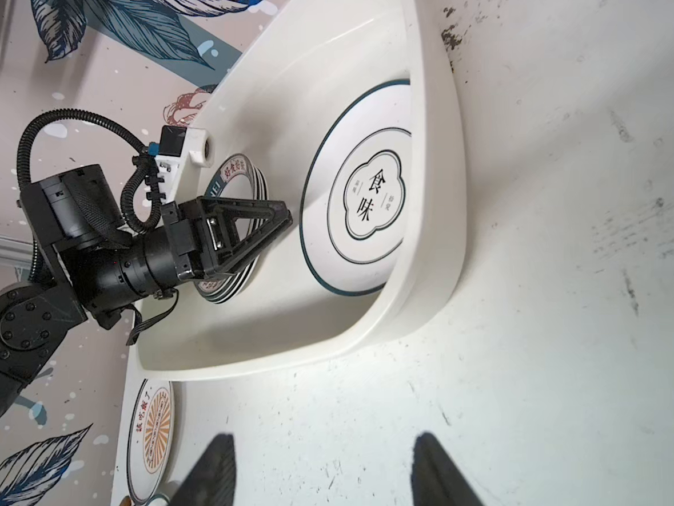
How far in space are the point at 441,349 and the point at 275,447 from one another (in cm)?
20.7

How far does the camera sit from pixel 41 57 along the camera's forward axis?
50.8 cm

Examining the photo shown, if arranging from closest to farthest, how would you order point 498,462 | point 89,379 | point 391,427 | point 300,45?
1. point 498,462
2. point 391,427
3. point 300,45
4. point 89,379

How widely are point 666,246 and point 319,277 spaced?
0.257 meters

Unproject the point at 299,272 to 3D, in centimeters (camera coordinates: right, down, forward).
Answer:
(-4.0, 1.8, 40.6)

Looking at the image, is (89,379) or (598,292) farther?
(89,379)

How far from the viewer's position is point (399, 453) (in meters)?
0.280

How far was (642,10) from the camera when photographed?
8.63 inches

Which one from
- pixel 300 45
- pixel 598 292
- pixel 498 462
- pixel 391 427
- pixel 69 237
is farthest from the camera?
pixel 300 45

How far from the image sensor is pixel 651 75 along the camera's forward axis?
210 millimetres

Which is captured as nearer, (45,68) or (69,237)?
(69,237)

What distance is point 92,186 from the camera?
0.329 metres

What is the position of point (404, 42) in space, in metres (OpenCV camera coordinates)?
(0.062, -0.183, 0.350)

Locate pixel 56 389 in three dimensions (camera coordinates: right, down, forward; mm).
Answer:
(-566, 256, 769)

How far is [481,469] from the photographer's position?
0.778 feet

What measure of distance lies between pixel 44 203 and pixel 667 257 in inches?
16.69

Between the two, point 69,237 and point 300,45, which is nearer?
point 69,237

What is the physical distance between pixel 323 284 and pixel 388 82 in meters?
0.187

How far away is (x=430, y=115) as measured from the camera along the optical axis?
0.687ft

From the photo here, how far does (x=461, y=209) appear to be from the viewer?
245mm

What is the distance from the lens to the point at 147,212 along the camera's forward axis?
37.1 centimetres

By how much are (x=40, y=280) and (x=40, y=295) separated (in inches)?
1.09

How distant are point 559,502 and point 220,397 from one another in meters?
0.380
